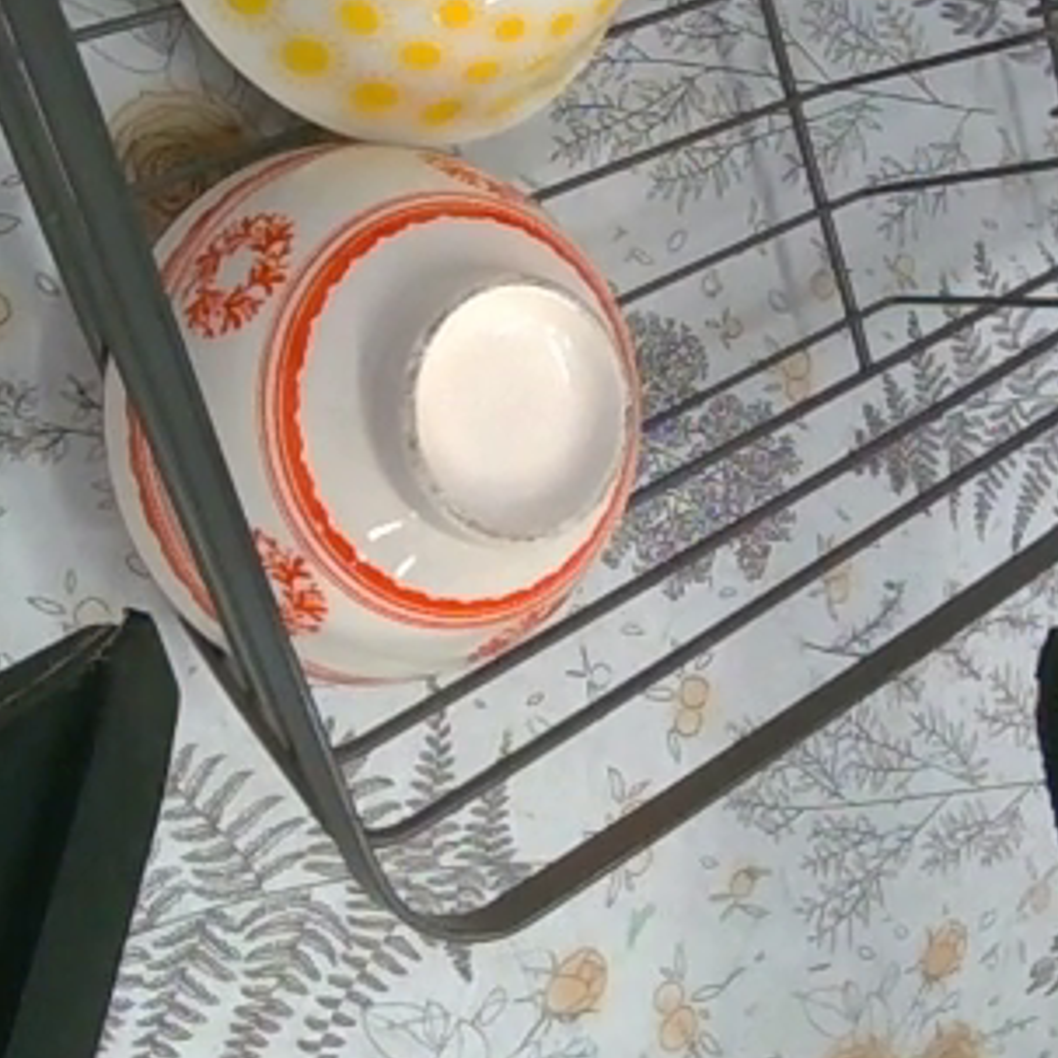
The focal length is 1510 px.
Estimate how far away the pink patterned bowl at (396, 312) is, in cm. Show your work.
Physical span ≈ 10.1 cm
Opposite edges: (340, 148), (510, 643)
Apparent span = sqrt((510 - 340)^2 + (643 - 148)^2) = 523 px
Depth = focal length * physical span / apparent span = 1510 * 10.1 / 523 = 29.2 cm
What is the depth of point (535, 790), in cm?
37.8
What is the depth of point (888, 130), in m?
0.441
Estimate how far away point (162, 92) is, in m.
0.316
